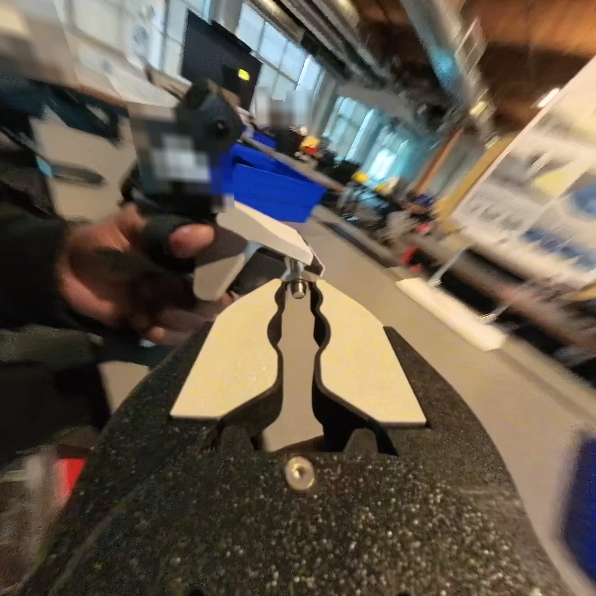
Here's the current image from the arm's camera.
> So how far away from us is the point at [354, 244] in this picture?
Approximately 72.0 cm.
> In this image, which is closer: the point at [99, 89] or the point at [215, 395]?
The point at [215, 395].
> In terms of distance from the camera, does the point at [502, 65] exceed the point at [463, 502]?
Yes.
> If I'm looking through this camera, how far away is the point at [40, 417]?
Approximately 14.1 cm.
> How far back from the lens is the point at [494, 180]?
Approximately 55.0 cm.
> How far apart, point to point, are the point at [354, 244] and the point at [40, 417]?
Approximately 69.2 cm.
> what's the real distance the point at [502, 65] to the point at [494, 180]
Approximately 578.7 cm.
